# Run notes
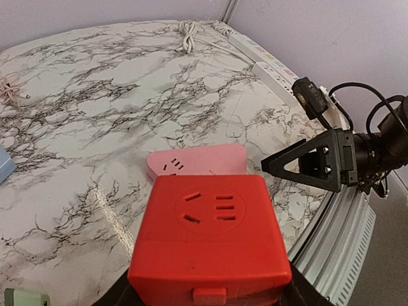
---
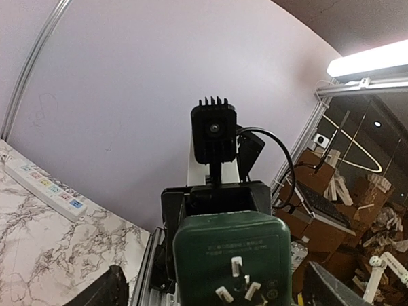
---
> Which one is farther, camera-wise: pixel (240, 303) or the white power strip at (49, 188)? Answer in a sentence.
My answer is the white power strip at (49, 188).
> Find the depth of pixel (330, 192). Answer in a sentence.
The depth is 224.0 centimeters.
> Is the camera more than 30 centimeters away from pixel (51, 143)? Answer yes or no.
yes
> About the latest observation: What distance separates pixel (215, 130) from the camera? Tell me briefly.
18.3 centimeters from the camera.
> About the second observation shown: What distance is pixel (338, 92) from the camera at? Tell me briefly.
63.0 centimeters, roughly.
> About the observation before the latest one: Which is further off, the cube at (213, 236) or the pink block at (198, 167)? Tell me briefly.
Farther: the pink block
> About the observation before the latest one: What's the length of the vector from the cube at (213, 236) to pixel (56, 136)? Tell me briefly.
roughly 29.8 centimeters
